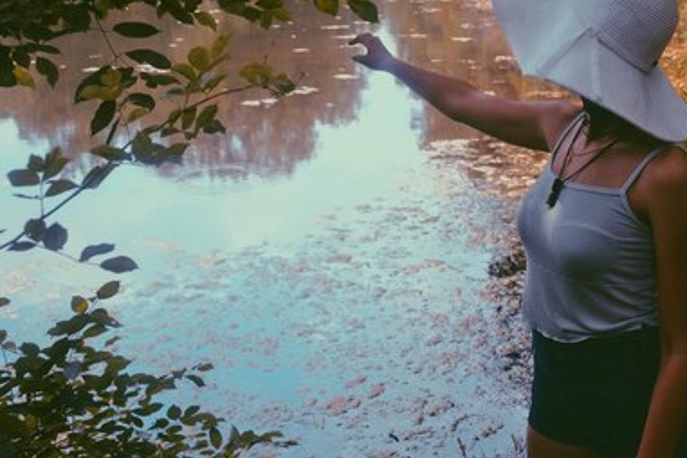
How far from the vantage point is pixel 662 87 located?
64.5 inches

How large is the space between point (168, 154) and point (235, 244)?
19.1 feet

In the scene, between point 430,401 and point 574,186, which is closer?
point 574,186

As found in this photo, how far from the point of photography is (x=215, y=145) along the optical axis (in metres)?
10.6

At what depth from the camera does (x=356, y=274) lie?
687 centimetres

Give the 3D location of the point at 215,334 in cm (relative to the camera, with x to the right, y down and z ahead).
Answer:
(-87, 72, 598)

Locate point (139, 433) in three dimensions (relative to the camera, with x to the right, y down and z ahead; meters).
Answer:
(-0.63, 0.63, 2.73)

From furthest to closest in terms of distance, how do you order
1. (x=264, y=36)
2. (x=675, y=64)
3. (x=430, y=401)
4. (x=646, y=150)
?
(x=264, y=36) > (x=675, y=64) > (x=430, y=401) > (x=646, y=150)

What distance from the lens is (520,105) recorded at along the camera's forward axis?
6.85ft

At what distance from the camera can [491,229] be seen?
25.0 feet

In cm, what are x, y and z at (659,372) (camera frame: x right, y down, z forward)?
(62, 28, 164)

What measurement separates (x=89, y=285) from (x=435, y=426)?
3146mm

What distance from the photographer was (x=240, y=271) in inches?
275

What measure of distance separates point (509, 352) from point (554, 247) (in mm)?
3972

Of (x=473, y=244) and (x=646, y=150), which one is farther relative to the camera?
(x=473, y=244)

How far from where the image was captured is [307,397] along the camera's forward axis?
17.1ft

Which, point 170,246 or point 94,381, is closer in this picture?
point 94,381

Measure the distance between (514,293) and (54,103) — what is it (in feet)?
28.7

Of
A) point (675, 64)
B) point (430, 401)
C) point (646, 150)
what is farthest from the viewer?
point (675, 64)

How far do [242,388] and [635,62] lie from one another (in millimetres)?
4096

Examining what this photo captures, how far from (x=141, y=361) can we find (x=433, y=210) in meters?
3.55

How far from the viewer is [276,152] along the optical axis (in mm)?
10368

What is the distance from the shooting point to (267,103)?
1254 centimetres
